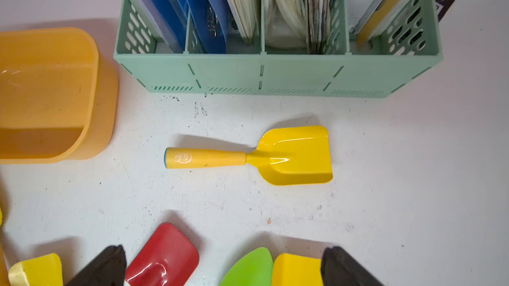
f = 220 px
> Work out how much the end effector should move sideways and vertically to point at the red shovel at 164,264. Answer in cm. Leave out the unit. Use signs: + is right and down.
[-8.1, 16.4]
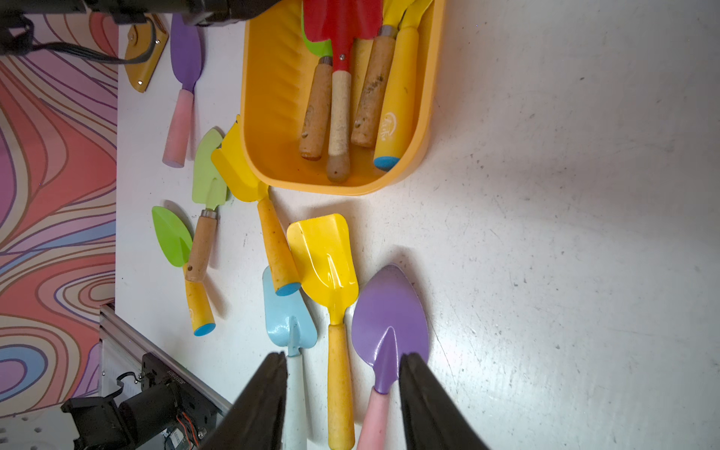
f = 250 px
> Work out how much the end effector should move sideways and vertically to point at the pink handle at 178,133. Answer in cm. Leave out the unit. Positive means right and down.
[-23.5, -3.8]
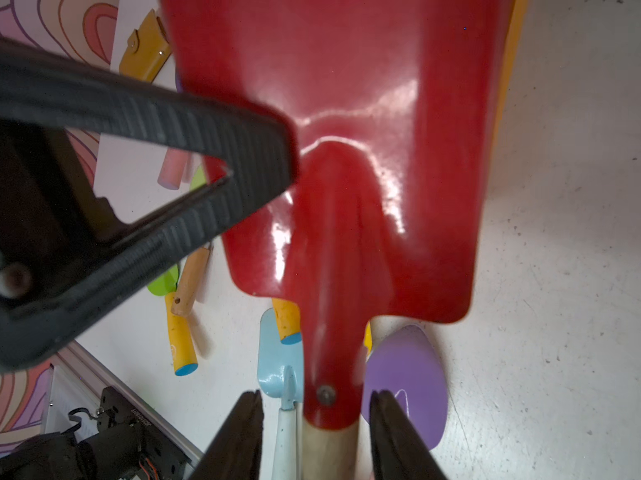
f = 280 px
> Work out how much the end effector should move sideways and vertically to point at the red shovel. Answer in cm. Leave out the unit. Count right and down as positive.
[1.2, -9.2]
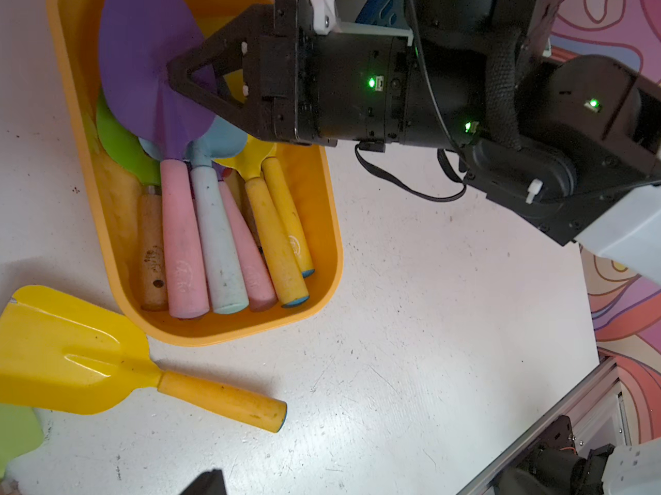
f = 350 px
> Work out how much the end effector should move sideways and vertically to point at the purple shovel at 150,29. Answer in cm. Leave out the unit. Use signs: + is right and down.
[-14.0, -13.3]
